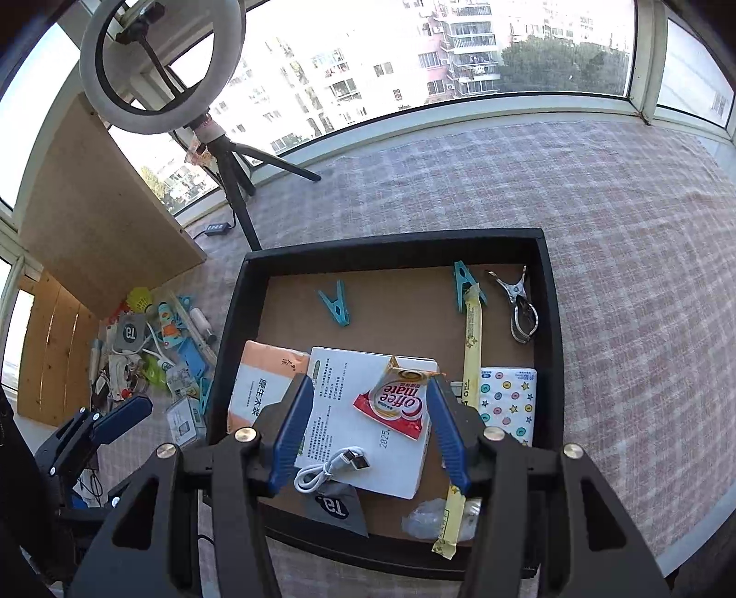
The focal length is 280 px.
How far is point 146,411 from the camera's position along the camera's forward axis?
14.4 cm

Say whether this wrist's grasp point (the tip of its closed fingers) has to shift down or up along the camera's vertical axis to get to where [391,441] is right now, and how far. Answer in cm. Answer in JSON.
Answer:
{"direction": "down", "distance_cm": 7.3}

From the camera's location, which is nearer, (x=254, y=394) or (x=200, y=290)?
(x=254, y=394)

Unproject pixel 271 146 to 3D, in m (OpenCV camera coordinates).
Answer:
(-0.180, -0.296, 0.442)

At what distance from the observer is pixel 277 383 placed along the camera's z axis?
0.251 m

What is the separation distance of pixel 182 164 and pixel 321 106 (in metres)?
0.294

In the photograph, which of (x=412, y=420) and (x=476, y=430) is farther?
(x=412, y=420)

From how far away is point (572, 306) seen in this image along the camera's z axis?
0.783 ft

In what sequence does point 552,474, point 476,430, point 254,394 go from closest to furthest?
1. point 552,474
2. point 476,430
3. point 254,394

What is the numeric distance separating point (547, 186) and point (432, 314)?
0.791 ft

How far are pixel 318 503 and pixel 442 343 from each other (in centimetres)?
20.5

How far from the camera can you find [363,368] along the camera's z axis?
0.244m

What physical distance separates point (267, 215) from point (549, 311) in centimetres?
42.3

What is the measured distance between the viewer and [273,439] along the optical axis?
2.92 inches

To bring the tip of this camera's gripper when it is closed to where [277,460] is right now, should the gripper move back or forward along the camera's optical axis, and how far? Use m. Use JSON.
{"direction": "back", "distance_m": 0.060}

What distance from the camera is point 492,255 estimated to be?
0.267 meters

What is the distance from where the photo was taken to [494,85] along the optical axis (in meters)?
0.343

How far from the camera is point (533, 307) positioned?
0.227 meters

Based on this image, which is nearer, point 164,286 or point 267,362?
point 267,362

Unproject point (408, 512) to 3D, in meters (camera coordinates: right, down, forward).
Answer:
(0.037, 0.193, 0.214)

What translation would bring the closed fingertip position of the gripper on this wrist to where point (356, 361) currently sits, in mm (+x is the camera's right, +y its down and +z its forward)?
(-12, 12, 119)

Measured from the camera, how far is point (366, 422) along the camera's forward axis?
22.4 cm

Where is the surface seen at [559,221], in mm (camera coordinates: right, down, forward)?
(230, -104, 275)

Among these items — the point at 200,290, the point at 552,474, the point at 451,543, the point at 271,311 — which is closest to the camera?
the point at 552,474

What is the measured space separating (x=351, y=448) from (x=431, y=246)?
202mm

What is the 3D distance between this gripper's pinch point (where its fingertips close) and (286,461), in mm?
61

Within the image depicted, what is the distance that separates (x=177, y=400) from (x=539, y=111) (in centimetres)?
77.3
